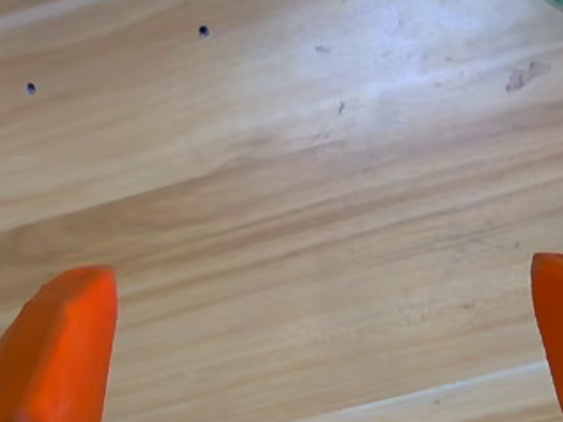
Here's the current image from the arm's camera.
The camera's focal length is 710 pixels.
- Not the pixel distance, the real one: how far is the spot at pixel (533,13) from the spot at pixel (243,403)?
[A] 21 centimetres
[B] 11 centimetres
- [A]
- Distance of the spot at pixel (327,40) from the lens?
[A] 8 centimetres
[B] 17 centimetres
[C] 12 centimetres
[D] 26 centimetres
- [D]
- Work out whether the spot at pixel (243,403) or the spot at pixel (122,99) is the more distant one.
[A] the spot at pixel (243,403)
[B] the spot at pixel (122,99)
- [A]
